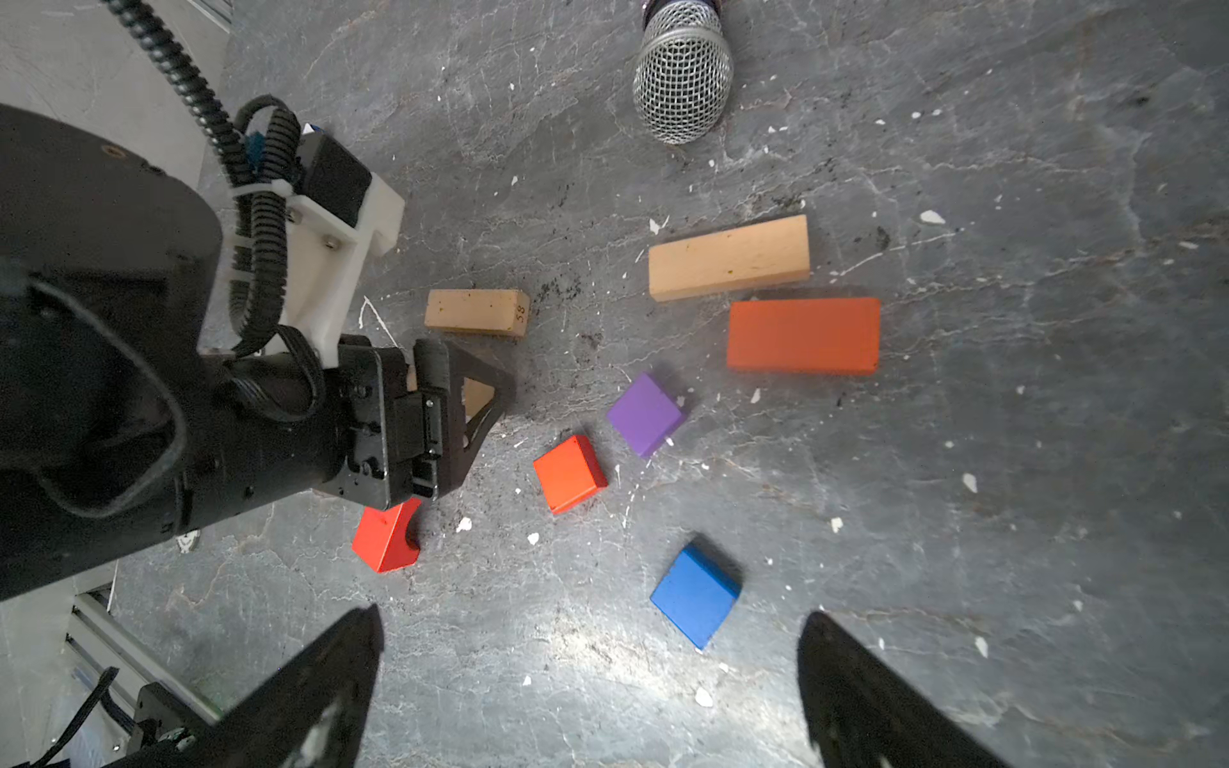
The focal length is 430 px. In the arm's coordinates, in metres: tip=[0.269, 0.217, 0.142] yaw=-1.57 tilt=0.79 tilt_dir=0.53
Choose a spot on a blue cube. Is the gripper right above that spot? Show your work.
Blue cube: at (695, 596)
Spot straight below the gripper: (701, 546)
Error right in the picture ≈ -0.002 m
Error up in the picture ≈ -0.019 m
Picture right, in the arm's axes = (cos(yaw), sin(yaw)) = (cos(-1.57), sin(-1.57)) = (0.001, -1.000)
Picture up, in the arm's axes = (-sin(yaw), cos(yaw)) = (1.000, 0.001)
Move = error right * picture right + error up * picture up = -0.002 * (0.001, -1.000) + (-0.019) * (1.000, 0.001) = (-0.019, 0.002) m
Target = tip + move = (0.269, 0.217) + (-0.019, 0.002) = (0.250, 0.219) m
Distance to move = sqrt((-0.019)^2 + 0.002^2) = 0.019 m
Lined up (within 0.02 m)? 0.019 < 0.02, so yes
